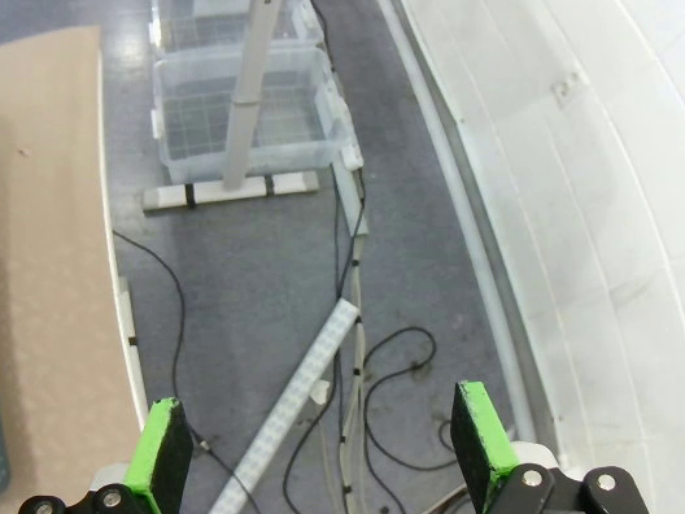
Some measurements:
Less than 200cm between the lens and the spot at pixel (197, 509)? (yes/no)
Yes
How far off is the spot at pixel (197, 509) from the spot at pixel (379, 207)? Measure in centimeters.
Approximately 98.5cm
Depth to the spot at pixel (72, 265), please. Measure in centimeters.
Approximately 31.1cm
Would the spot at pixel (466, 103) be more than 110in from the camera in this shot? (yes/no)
No
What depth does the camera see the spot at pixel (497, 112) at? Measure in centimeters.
Approximately 132.4cm
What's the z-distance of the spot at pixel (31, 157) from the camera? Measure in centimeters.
Approximately 32.7cm
